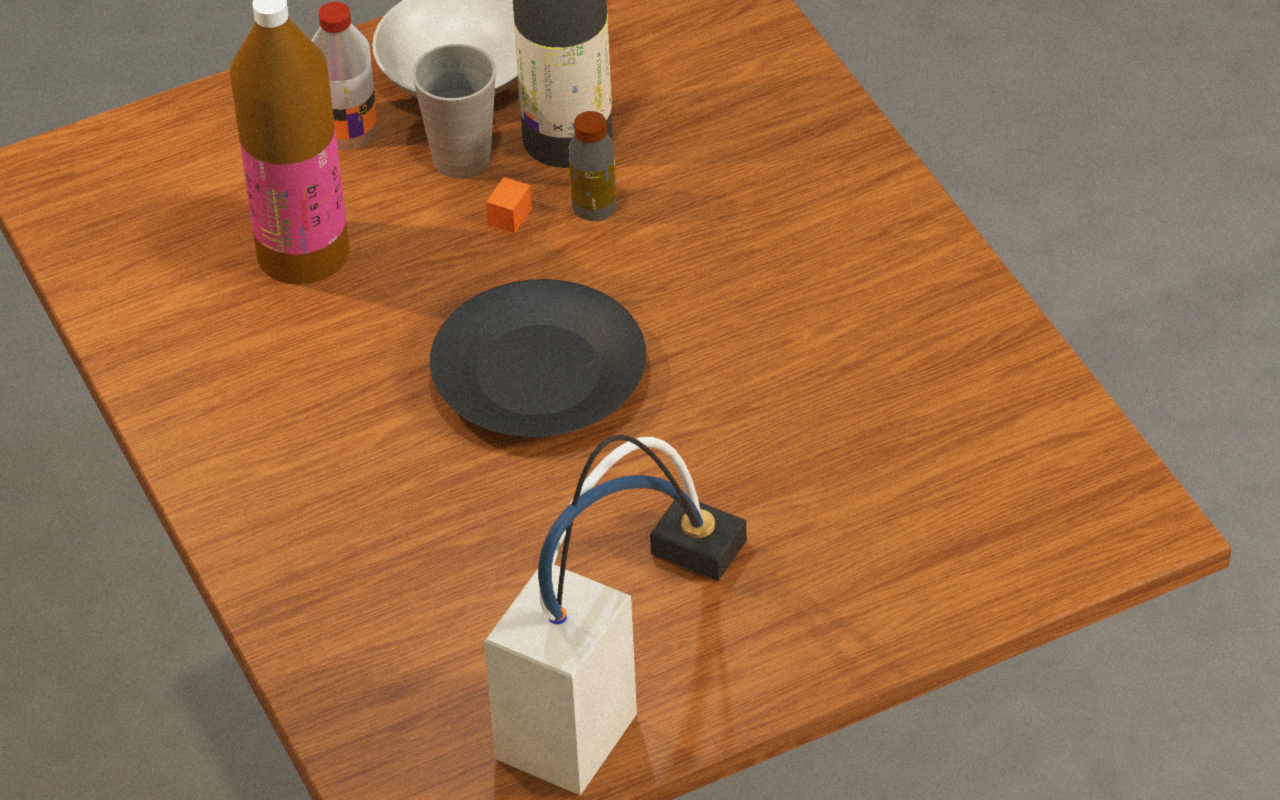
Input: Give me the range from the camera to the block at pixel 509,205.
[1] 11.8 feet [2] 19.0 feet
Output: [1]
Input: Find the distance between the cup at pixel 457,107 and the camera.
[1] 7.4 feet [2] 18.6 feet [3] 29.5 feet [4] 11.7 feet
Output: [4]
Input: what depth is point 572,206 at
[1] 25.9 feet [2] 5.5 feet [3] 11.9 feet
Output: [3]
